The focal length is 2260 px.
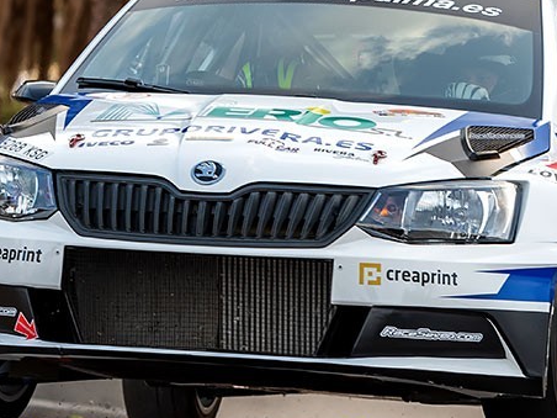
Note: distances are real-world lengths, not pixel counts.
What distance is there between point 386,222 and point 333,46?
4.85ft

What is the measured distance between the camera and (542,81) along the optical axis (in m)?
7.53

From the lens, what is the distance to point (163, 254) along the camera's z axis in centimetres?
649

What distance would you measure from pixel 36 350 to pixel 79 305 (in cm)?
19

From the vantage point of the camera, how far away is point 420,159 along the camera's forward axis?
658cm

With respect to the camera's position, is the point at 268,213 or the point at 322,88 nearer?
the point at 268,213

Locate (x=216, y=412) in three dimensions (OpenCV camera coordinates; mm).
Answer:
(-260, 848, 9459)

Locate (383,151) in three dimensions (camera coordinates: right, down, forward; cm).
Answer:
(31, -17, 660)

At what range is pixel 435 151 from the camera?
6655 mm

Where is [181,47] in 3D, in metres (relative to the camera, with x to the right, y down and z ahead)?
(-0.34, -0.57, 7.92)

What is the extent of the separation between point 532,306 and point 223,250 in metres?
0.89

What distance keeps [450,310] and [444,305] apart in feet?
0.08

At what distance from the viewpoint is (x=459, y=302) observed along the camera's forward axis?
645cm

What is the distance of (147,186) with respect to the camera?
653cm

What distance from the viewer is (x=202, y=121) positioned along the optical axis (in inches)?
269

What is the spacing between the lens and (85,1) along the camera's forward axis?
32383mm

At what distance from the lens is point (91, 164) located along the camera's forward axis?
663cm

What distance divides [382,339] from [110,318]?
2.62 ft

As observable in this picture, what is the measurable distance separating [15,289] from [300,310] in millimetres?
858
